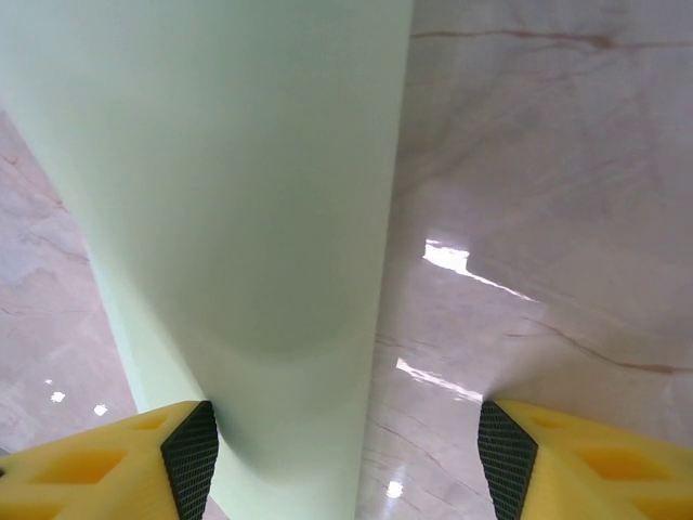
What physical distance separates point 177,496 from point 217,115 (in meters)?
0.068

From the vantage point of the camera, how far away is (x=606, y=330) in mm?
72

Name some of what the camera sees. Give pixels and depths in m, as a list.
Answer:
- bowed paper (237, 217): 0.087 m

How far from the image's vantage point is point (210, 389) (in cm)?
11.6

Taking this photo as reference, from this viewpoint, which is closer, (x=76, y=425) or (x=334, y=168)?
(x=334, y=168)

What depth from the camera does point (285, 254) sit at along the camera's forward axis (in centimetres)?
8.8

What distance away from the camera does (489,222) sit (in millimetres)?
69

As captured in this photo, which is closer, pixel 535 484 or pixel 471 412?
pixel 535 484

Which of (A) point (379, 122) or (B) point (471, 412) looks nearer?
(A) point (379, 122)

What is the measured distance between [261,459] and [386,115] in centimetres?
10.3

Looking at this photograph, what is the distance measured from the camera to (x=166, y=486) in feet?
0.229

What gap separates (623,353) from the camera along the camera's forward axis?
73 millimetres

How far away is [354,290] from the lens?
0.288 feet

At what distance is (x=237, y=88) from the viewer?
7.3 cm

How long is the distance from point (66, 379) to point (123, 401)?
0.101 feet

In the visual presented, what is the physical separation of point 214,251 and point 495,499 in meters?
0.079

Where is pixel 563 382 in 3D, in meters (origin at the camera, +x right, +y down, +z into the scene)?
(0.042, 0.023, 0.080)

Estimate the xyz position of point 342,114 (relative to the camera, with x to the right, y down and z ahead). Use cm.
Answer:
(0.0, -2.4, 6.9)
